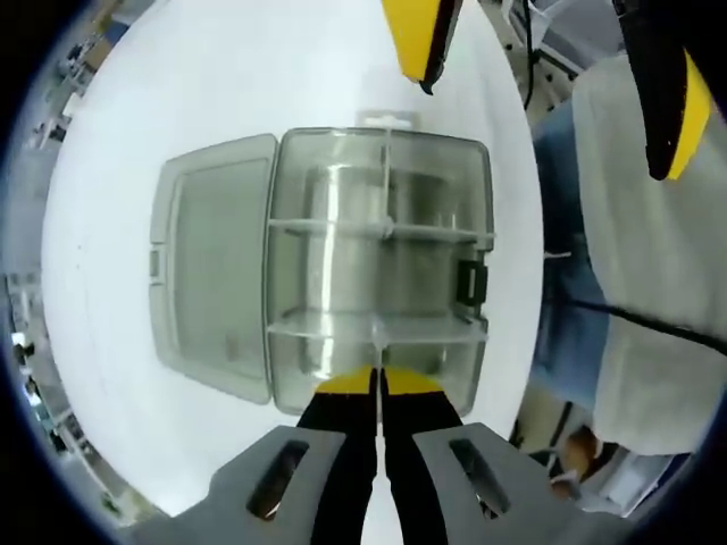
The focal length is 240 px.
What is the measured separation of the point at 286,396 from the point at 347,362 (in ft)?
0.172

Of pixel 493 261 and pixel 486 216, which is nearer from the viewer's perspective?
pixel 486 216

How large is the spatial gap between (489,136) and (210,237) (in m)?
0.232

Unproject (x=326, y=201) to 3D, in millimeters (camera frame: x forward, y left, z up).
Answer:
(160, 33, 43)

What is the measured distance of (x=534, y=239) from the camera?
0.547 feet

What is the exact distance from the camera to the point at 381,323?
0.148 meters

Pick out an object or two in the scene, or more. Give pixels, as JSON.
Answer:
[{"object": "clear dual guide fixture", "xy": [381, 268]}, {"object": "thin clear divider", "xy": [378, 342]}]

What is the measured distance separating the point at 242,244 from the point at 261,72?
0.171 m

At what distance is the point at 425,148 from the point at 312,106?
0.103 m

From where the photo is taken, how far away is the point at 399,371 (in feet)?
0.341

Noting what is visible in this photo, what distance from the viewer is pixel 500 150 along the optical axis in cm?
16.5

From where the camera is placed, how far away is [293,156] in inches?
4.90

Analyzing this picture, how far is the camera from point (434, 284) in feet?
0.535

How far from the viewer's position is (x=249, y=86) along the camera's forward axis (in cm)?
15.6

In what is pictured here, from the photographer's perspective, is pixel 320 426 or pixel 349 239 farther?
pixel 349 239

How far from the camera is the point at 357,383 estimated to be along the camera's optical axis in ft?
0.300

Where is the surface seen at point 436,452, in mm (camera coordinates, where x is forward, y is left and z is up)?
(48, -17, -50)
